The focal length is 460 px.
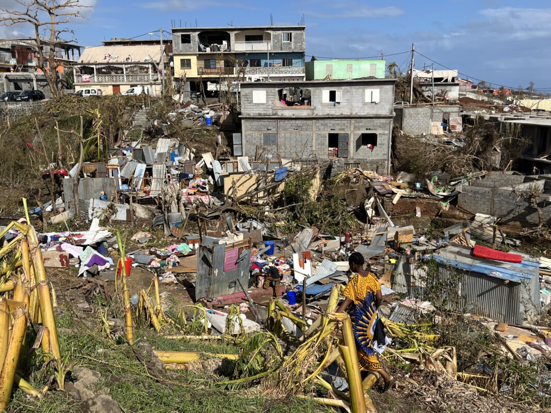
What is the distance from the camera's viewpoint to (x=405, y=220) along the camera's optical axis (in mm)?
17484

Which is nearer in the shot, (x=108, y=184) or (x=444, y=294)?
(x=444, y=294)

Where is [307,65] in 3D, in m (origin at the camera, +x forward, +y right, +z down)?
(33.25, 2.33, -10.22)

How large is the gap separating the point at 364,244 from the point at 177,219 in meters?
6.20

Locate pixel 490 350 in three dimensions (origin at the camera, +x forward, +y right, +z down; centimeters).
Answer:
(619, 289, 194)

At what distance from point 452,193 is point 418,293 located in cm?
899

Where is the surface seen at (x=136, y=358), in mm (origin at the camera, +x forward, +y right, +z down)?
(4277, -1288, 1411)

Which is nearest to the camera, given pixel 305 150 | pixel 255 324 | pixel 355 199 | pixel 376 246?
pixel 255 324

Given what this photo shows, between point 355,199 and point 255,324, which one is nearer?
point 255,324

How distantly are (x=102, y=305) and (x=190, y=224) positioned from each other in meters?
6.98

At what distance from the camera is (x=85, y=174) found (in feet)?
55.9

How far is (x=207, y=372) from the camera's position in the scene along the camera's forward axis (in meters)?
4.43

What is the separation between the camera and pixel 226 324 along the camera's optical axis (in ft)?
21.5

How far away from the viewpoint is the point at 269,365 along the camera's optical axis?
4.21 metres

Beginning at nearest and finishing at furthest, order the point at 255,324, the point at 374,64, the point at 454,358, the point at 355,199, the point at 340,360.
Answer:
the point at 340,360, the point at 454,358, the point at 255,324, the point at 355,199, the point at 374,64

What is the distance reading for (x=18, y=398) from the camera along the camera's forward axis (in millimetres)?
3213

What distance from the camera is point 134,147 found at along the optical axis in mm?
21453

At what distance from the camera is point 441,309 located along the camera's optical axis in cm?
659

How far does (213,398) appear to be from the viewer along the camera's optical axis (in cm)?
373

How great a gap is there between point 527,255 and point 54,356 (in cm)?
1352

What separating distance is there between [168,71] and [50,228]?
23755mm

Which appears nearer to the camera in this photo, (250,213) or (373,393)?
(373,393)

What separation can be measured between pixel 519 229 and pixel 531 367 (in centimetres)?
1195
